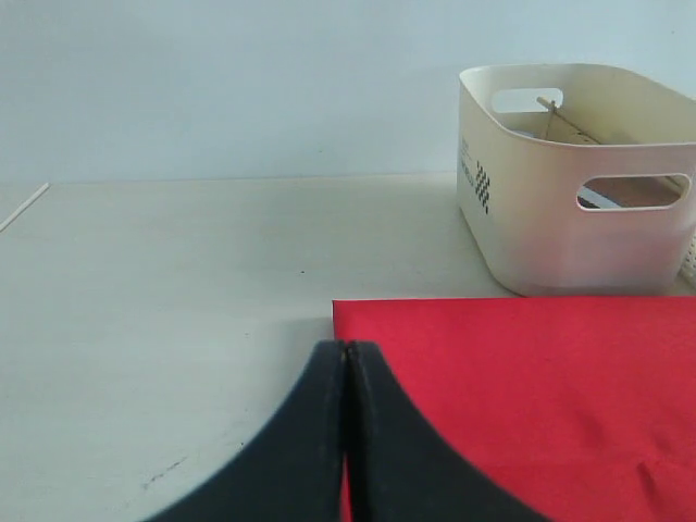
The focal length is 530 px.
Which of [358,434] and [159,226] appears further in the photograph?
[159,226]

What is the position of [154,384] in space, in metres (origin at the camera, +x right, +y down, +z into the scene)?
(-0.137, 0.105, 0.385)

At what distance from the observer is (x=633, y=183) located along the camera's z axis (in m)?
0.46

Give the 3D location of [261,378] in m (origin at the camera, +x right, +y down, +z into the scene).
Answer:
(-0.061, 0.102, 0.386)

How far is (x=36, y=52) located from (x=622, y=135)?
65.4 centimetres

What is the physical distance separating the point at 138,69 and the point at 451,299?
45.5 centimetres

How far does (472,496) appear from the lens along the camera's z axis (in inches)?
2.50

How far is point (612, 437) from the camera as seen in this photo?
1.048 ft

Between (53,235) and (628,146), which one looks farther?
(53,235)

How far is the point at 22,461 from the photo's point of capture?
0.33 m

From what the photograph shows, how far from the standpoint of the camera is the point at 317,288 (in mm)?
482

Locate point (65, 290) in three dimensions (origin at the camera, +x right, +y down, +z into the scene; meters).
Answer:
(-0.254, 0.049, 0.489)

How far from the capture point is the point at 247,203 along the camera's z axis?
2.091 ft

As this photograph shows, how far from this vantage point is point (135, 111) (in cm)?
65.8

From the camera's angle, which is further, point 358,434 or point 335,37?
point 335,37

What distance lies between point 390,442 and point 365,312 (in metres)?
0.35

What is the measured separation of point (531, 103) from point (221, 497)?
2.151 ft

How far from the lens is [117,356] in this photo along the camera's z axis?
412 millimetres

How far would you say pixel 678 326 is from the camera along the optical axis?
1.329 feet

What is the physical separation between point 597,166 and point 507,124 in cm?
26.4

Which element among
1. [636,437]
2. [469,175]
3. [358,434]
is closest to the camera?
[358,434]

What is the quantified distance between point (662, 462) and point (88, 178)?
2.233ft

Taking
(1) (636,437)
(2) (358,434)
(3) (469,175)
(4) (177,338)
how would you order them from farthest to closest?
(3) (469,175) > (4) (177,338) > (1) (636,437) > (2) (358,434)
